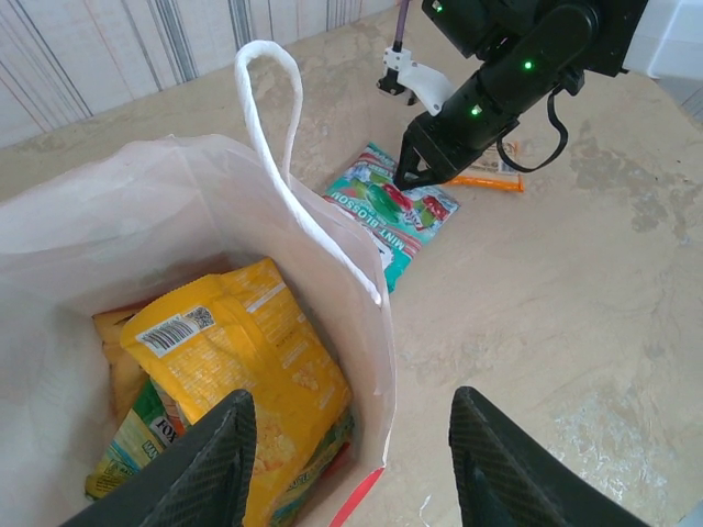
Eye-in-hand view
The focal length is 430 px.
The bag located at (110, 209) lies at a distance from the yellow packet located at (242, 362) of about 4.4 inches.
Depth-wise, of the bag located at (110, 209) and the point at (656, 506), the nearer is the bag located at (110, 209).
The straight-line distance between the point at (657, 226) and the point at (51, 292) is 24.7 inches.
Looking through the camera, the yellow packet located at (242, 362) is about 10.0 inches away.
